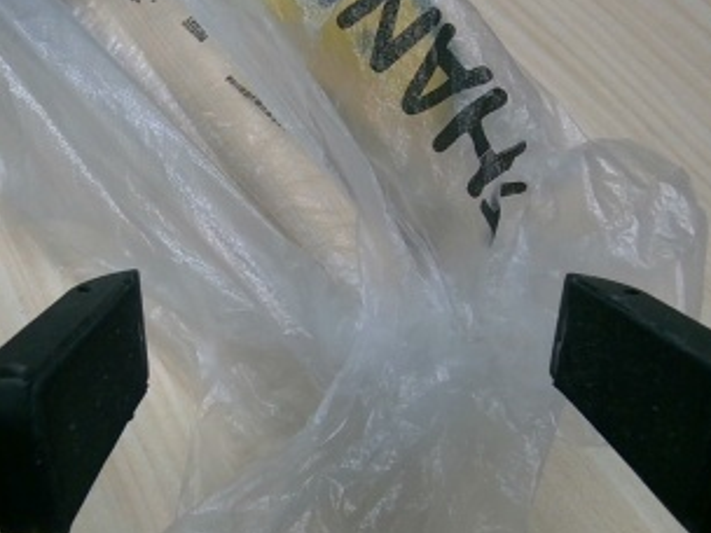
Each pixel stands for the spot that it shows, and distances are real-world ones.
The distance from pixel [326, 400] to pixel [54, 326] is 4.8 inches.
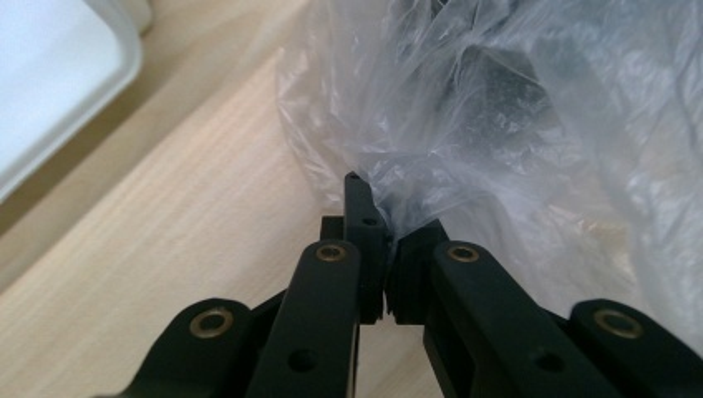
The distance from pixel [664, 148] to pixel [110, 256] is 7.4 inches.
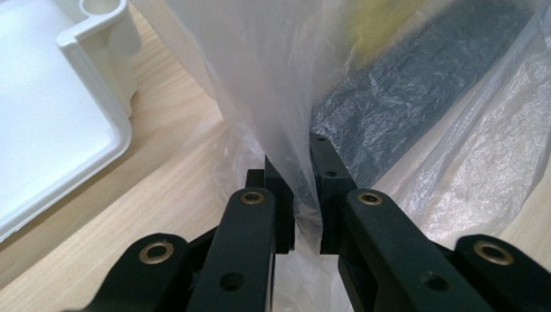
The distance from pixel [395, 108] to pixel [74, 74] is 8.9 inches.
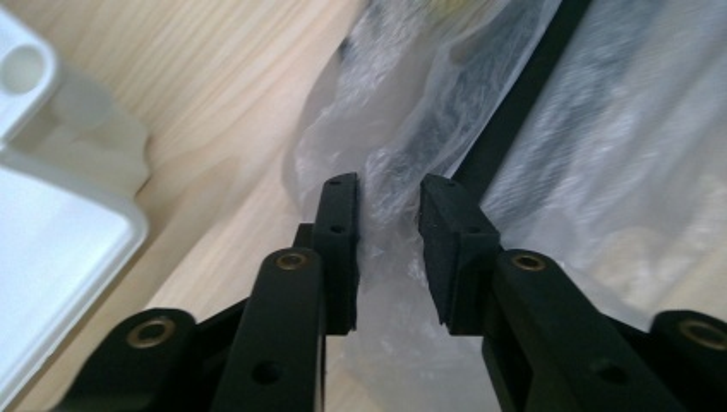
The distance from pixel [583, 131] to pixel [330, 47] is 5.0 inches.
